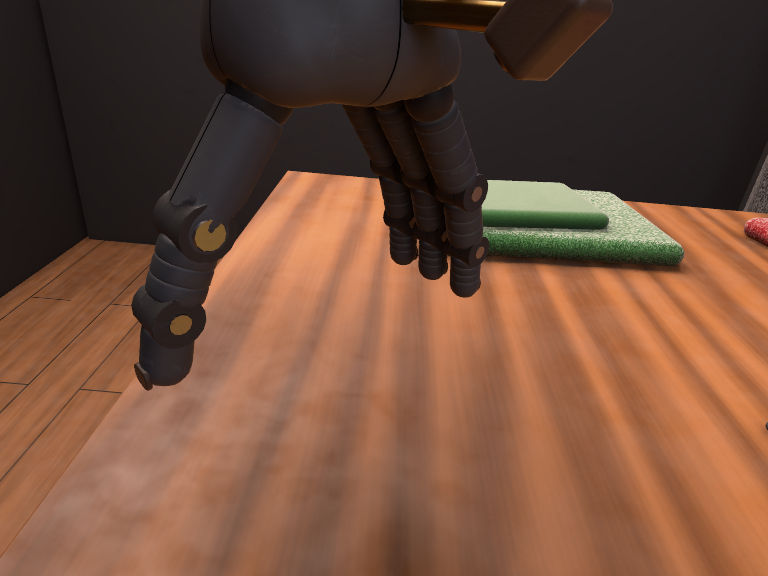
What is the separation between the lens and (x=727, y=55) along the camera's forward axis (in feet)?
5.966

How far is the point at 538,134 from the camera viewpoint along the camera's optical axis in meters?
1.972

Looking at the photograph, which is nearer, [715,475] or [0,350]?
[715,475]

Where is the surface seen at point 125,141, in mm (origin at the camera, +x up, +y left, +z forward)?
(582, 1027, 2047)

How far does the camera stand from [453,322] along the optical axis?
47.3 centimetres

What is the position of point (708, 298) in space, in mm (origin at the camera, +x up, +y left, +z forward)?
(-11, -351, 558)

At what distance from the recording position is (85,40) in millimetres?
1878

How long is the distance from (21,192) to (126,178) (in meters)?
0.379

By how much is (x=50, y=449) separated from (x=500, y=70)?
1.810 m

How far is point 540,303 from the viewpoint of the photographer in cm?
51.8

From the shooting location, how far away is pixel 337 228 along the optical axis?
2.128 feet

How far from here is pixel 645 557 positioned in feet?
0.908

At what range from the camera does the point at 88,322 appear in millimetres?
1705

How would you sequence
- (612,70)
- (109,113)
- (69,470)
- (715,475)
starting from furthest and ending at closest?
(109,113) > (612,70) > (715,475) > (69,470)

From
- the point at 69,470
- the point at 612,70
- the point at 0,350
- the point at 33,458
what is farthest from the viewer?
the point at 612,70

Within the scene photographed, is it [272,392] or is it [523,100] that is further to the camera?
[523,100]

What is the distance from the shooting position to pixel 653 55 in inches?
71.96

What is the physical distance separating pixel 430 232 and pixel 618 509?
0.653 feet

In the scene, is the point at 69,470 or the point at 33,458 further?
the point at 33,458

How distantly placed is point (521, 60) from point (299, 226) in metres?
0.532

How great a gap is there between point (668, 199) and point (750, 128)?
36.2 centimetres

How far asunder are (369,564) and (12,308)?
1.937 metres

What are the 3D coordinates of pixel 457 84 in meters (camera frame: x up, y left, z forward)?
(0.750, -0.271, 1.899)
